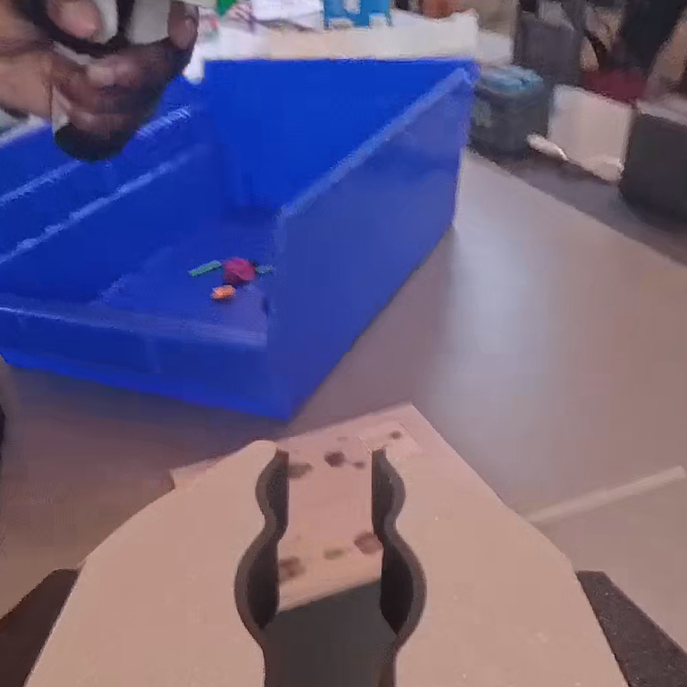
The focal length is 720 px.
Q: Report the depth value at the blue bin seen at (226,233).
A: 0.565 meters
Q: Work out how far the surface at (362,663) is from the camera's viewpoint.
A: 0.223 meters
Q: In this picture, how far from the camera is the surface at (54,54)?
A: 0.360 meters
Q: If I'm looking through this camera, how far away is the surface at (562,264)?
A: 0.481 meters
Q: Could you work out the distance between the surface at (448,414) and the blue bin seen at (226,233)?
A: 0.281 meters
